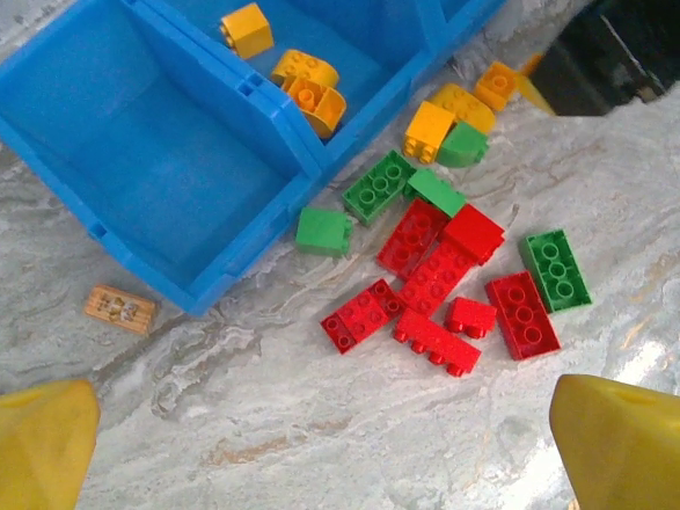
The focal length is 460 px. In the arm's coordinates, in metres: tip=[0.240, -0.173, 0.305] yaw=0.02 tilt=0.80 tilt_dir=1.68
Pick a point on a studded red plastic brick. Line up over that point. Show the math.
Studded red plastic brick: at (423, 220)
Where the gripper would land: (354, 399)
Gap right in the image ≈ 0.062 m
Gap up in the image ≈ 0.143 m
Image right, in the arm's axes = (cos(yaw), sin(yaw)) = (cos(0.02), sin(0.02)) = (1.000, 0.020)
Image up, in the arm's axes = (-sin(yaw), cos(yaw)) = (-0.020, 1.000)
Move = gap right · image right + gap up · image up = 0.062 · (1.000, 0.020) + 0.143 · (-0.020, 1.000) = (0.059, 0.144) m
New position = tip + move = (0.240, -0.173) + (0.059, 0.144) = (0.299, -0.029) m
Distance to move = √(0.059² + 0.144²) = 0.156 m
Already lined up (within 0.02 m)? 0.156 ≥ 0.02, so no
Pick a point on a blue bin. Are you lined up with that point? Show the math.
Blue bin: at (184, 161)
Where the gripper would land: (354, 399)
Gap right in the image ≈ -0.159 m
Gap up in the image ≈ 0.215 m
Image right, in the arm's axes = (cos(yaw), sin(yaw)) = (cos(0.02), sin(0.02)) = (1.000, 0.020)
Image up, in the arm's axes = (-sin(yaw), cos(yaw)) = (-0.020, 1.000)
Move = gap right · image right + gap up · image up = -0.159 · (1.000, 0.020) + 0.215 · (-0.020, 1.000) = (-0.163, 0.212) m
New position = tip + move = (0.240, -0.173) + (-0.163, 0.212) = (0.077, 0.039) m
Distance to move = √((-0.163)² + 0.212²) = 0.267 m
Lined up (within 0.02 m)? 0.267 ≥ 0.02, so no
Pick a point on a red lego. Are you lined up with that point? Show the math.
Red lego: at (526, 327)
Where the gripper would land: (354, 399)
Gap right in the image ≈ 0.134 m
Gap up in the image ≈ 0.053 m
Image right, in the arm's axes = (cos(yaw), sin(yaw)) = (cos(0.02), sin(0.02)) = (1.000, 0.020)
Image up, in the arm's axes = (-sin(yaw), cos(yaw)) = (-0.020, 1.000)
Move = gap right · image right + gap up · image up = 0.134 · (1.000, 0.020) + 0.053 · (-0.020, 1.000) = (0.133, 0.056) m
New position = tip + move = (0.240, -0.173) + (0.133, 0.056) = (0.373, -0.117) m
Distance to move = √(0.133² + 0.056²) = 0.144 m
Lined up (within 0.02 m)? 0.144 ≥ 0.02, so no
